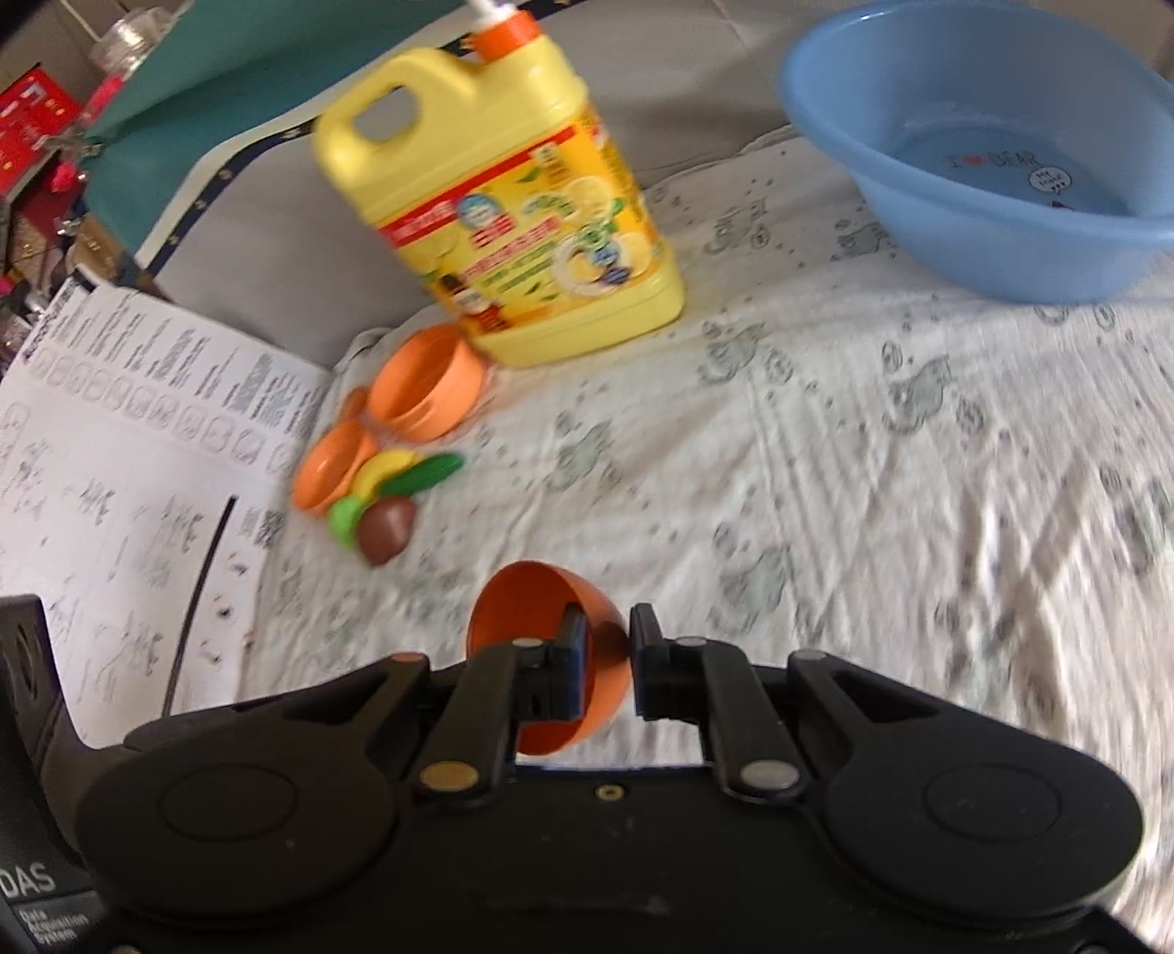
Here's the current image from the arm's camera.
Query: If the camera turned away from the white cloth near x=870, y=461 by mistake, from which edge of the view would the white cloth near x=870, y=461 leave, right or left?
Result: right
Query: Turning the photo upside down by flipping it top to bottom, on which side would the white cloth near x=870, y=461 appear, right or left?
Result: right
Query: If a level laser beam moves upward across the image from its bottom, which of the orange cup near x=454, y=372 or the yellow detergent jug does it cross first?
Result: the orange cup
